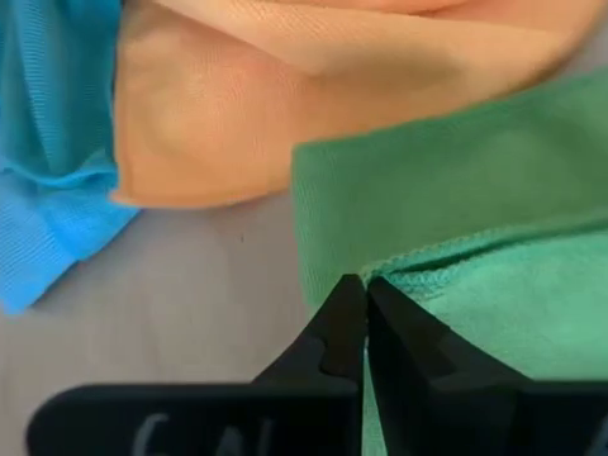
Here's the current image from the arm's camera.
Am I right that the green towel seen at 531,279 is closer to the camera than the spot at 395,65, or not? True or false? True
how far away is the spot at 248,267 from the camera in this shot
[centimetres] The range from the camera to the spot at 248,267 is 19.1cm.
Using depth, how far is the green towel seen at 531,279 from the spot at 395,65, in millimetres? From the green towel seen at 531,279 to the spot at 395,65 it is 97mm.
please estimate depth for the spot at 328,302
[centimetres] Looking through the camera, the spot at 328,302 is about 8.7cm away.
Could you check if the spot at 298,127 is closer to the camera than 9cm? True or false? False
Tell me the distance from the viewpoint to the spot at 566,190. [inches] Seen from the camera, the spot at 566,190 lies at a depth of 5.5in.
